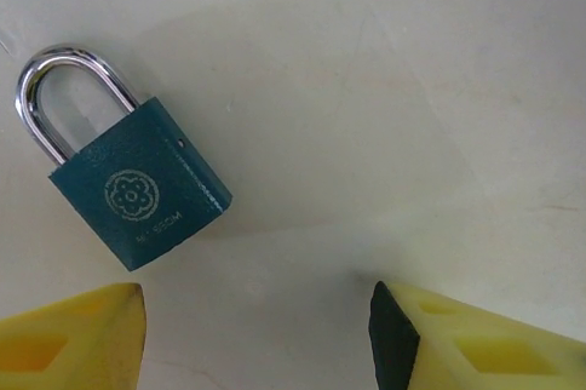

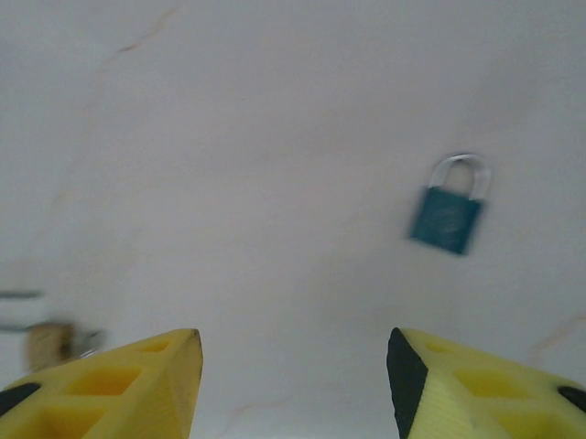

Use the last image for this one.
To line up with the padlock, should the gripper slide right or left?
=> right
